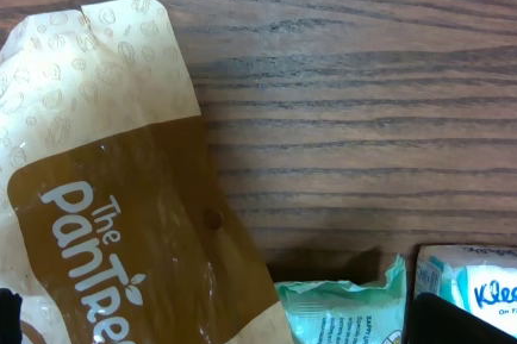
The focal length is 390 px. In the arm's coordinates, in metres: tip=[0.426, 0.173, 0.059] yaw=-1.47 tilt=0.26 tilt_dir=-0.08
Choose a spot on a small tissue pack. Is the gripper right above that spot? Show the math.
Small tissue pack: at (515, 286)
Spot straight below the gripper: (220, 269)
Gap right in the picture ≈ 0.106 m
Gap up in the picture ≈ -0.013 m
Picture right, in the arm's axes = (cos(yaw), sin(yaw)) = (cos(-1.47), sin(-1.47)) = (0.101, -0.995)
Picture up, in the arm's axes = (-sin(yaw), cos(yaw)) = (0.995, 0.101)
Move = gap right · picture right + gap up · picture up = 0.106 · (0.101, -0.995) + (-0.013) · (0.995, 0.101) = (-0.002, -0.107) m
Goal = tip + move = (0.426, 0.173) + (-0.002, -0.107) = (0.424, 0.066) m
Distance to move = √((-0.002)² + (-0.107)²) = 0.107 m
Lined up (within 0.02 m)? 0.107 ≥ 0.02, so no
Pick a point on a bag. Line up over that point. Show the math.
Bag: at (41, 194)
Spot straight below the gripper: (220, 269)
Gap right in the picture ≈ -0.050 m
Gap up in the picture ≈ 0.025 m
Picture right, in the arm's axes = (cos(yaw), sin(yaw)) = (cos(-1.47), sin(-1.47)) = (0.101, -0.995)
Picture up, in the arm's axes = (-sin(yaw), cos(yaw)) = (0.995, 0.101)
Move = gap right · picture right + gap up · picture up = -0.050 · (0.101, -0.995) + 0.025 · (0.995, 0.101) = (0.020, 0.052) m
Goal = tip + move = (0.426, 0.173) + (0.020, 0.052) = (0.446, 0.225) m
Distance to move = √(0.020² + 0.052²) = 0.056 m
Already lined up (within 0.02 m)? 0.056 ≥ 0.02, so no
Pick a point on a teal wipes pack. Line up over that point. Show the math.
Teal wipes pack: at (344, 316)
Spot straight below the gripper: (220, 269)
Gap right in the picture ≈ 0.043 m
Gap up in the picture ≈ -0.019 m
Picture right, in the arm's axes = (cos(yaw), sin(yaw)) = (cos(-1.47), sin(-1.47)) = (0.101, -0.995)
Picture up, in the arm's axes = (-sin(yaw), cos(yaw)) = (0.995, 0.101)
Move = gap right · picture right + gap up · picture up = 0.043 · (0.101, -0.995) + (-0.019) · (0.995, 0.101) = (-0.015, -0.045) m
Goal = tip + move = (0.426, 0.173) + (-0.015, -0.045) = (0.411, 0.128) m
Distance to move = √((-0.015)² + (-0.045)²) = 0.047 m
Already lined up (within 0.02 m)? 0.047 ≥ 0.02, so no
